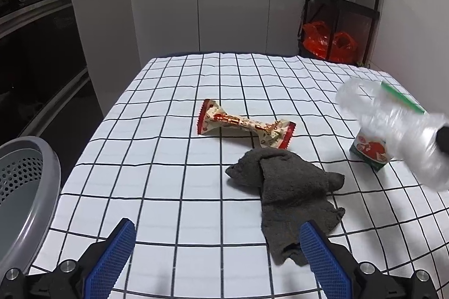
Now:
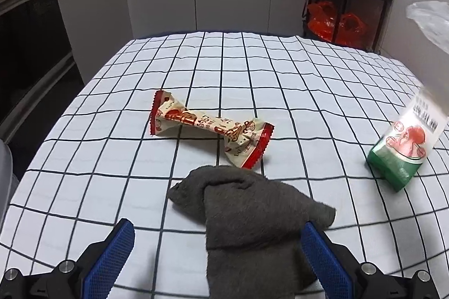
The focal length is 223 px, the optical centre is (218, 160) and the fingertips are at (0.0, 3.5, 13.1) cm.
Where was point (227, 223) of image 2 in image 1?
[278, 182]
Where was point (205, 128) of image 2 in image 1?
[248, 126]
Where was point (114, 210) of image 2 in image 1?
[178, 190]
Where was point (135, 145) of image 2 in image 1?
[185, 142]
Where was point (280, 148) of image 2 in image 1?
[297, 142]
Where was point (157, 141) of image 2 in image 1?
[203, 139]
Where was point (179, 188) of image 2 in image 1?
[235, 166]
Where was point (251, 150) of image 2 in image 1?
[280, 142]
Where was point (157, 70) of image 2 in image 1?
[187, 85]
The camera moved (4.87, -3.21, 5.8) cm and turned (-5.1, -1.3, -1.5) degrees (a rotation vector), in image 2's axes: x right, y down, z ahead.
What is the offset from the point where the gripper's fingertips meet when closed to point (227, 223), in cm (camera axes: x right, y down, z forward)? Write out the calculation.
Match in image 1: (278, 182)
Lens distortion: small
With the camera's turn undone = (278, 182) rotated by (5.1, 1.3, 1.5) degrees = (283, 164)
Shift in y = 164 - 223 = -59 px
Pixels from centre = 164 - 160 = 4 px
Depth = (focal length * move down - pixels from centre * move ahead) / shift = (223 * (-3.21) - 4 * 5.8) / (-59) = (-715.83 - 23.2) / (-59) = -739.03 / (-59) = 12.5 cm
Right of the camera = (x - centre x) * depth / focal length = (227 - 218) * 12.5 / 223 = 0.5 cm
Down from the camera = (y - centre y) * depth / focal length = (223 - 160) * 12.5 / 223 = 3.5 cm
From the fingertips = (right, down, depth) - fingertips = (0.5, 3.5, 12.5) - (0.0, 3.5, 13.1) = (0.5, 0.0, -0.6) cm
If I closed now, would that point be between the fingertips? yes
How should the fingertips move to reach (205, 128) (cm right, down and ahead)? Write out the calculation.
Match in image 1: (248, 126)
Lens distortion: small
With the camera's turn undone = (248, 126) rotated by (5.1, 1.3, 1.5) degrees = (255, 106)
Shift in x = 255 - 205 = 50 px
Pixels from centre = 255 - 218 = 37 px
Depth = (focal length * move right - pixels from centre * move ahead) / shift = (223 * 4.87 - 37 * 5.8) / 50 = (1086.01 - 214.6) / 50 = 871.41 / 50 = 17.4 cm
Right of the camera = (x - centre x) * depth / focal length = (205 - 218) * 17.4 / 223 = -1.0 cm
Down from the camera = (y - centre y) * depth / focal length = (128 - 160) * 17.4 / 223 = -2.5 cm
From the fingertips = (right, down, depth) - fingertips = (-1.0, -2.5, 17.4) - (0.0, 3.5, 13.1) = (-1.0, -6.0, 4.3) cm
If I closed now, would that point be between the fingertips? no
